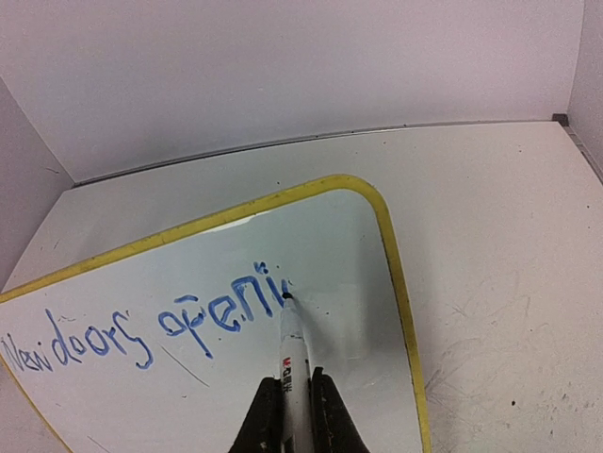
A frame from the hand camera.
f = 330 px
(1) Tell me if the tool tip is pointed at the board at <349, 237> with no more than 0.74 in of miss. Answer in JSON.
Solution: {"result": false}
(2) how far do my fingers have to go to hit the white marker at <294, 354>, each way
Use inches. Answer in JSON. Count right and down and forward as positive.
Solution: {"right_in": -0.1, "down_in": -0.2, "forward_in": 0.4}
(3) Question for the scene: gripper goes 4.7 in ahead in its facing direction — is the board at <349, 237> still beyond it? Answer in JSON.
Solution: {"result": false}
